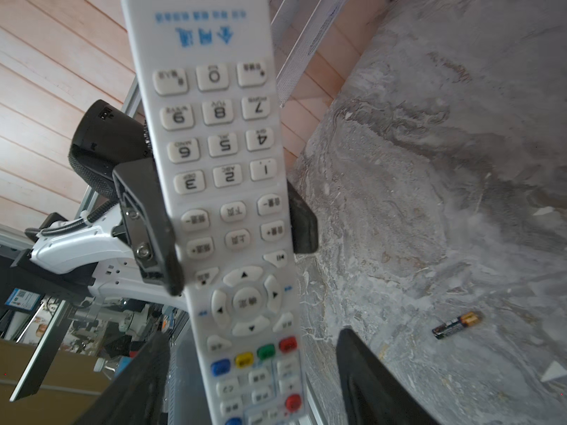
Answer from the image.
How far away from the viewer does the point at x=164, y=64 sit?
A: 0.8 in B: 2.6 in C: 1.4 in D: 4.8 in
B
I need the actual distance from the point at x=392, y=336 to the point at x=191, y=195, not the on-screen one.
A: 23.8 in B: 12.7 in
B
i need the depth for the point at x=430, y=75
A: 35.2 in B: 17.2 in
B
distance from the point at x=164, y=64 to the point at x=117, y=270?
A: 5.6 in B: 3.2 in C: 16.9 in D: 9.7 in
C
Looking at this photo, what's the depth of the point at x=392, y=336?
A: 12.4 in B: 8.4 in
A
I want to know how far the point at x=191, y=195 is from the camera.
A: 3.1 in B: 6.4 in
A
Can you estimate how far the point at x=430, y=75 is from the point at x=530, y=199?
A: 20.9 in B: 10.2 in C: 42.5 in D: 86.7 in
B
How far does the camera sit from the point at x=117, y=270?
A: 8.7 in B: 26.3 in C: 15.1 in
C
